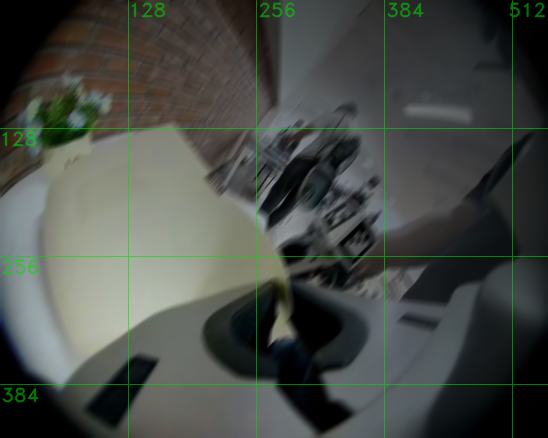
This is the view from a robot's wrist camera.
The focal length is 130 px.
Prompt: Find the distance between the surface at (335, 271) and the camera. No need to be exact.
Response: Approx. 0.17 metres.

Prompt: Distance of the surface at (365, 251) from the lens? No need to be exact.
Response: Approx. 0.16 metres.

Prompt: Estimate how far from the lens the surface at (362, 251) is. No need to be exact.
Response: Approx. 0.16 metres.

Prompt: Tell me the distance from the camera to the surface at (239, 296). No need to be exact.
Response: Approx. 0.07 metres.

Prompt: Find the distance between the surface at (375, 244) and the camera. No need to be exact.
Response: Approx. 0.16 metres.

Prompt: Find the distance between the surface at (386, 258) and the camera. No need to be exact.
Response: Approx. 0.18 metres.

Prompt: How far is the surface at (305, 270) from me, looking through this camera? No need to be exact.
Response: Approx. 0.18 metres.

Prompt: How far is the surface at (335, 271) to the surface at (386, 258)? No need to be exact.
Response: Approx. 0.11 metres.

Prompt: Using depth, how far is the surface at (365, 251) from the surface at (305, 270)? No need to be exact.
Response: Approx. 0.09 metres.

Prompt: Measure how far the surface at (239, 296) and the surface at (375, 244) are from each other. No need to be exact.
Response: Approx. 0.19 metres.

